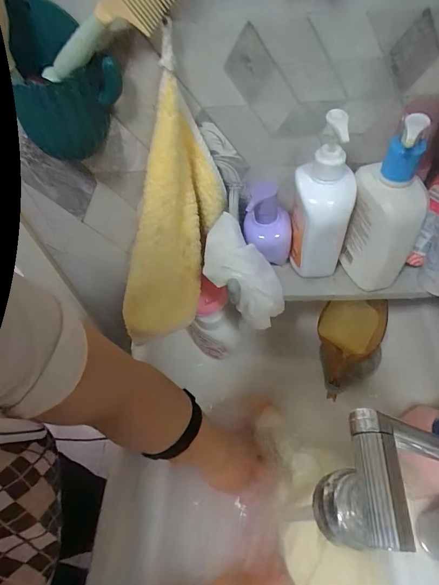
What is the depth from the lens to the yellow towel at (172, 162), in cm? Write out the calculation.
Opposite edges: (170, 18), (125, 326)
Real size parallel to the image plane ≈ 35.7 cm
Apparent size = √((170 − 125)² + (326 − 18)²) = 311 px
Focal length ≈ 360 px
Depth = focal length × real size ÷ apparent size = 360 × 35.7 ÷ 311 = 41.3 cm
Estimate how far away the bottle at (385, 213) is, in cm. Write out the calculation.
Opposite edges: (406, 115), (374, 291)
Real size parallel to the image plane ≈ 17.9 cm
Apparent size = √((406 − 374)² + (291 − 115)²) = 179 px
Depth = focal length × real size ÷ apparent size = 360 × 17.9 ÷ 179 = 36.0 cm
